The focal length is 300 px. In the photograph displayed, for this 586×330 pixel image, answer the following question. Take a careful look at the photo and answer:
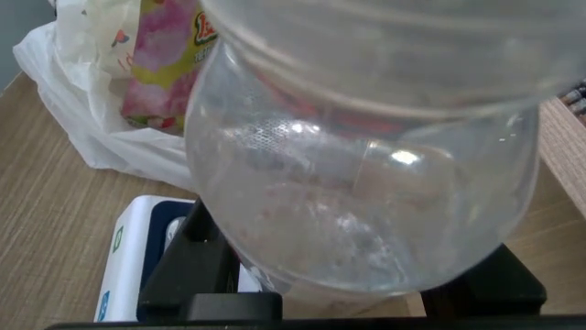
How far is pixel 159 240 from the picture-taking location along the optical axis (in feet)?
0.814

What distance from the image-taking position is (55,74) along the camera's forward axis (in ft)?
0.808
